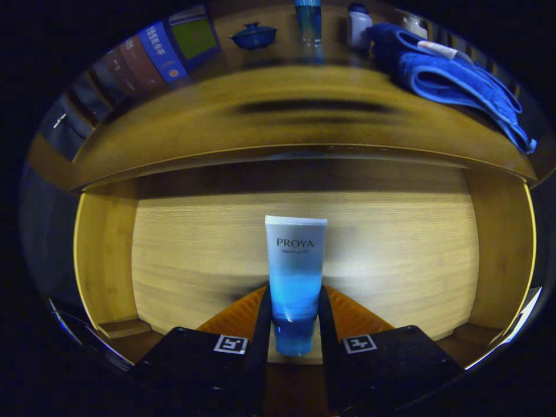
Find the depth of the point at (185, 260).
Answer:
19.3 cm
i need the depth for the point at (398, 94)
Answer:
10.1 cm
what depth is the point at (358, 98) at
Answer:
10.4 cm
Can you measure the point at (427, 117) to the point at (394, 335)?
Answer:
16.1 cm
How distant is the point at (358, 98) from the point at (398, 94)?
Answer:
4.1 cm
What's the camera depth reading for the point at (196, 229)?
Answer:
20.3 cm
Is the gap between the camera and the point at (427, 117) smaller than 20 cm? Reply YES or NO.
Answer:
YES
For this image, determine the depth of the point at (407, 92).
Answer:
9.9 cm
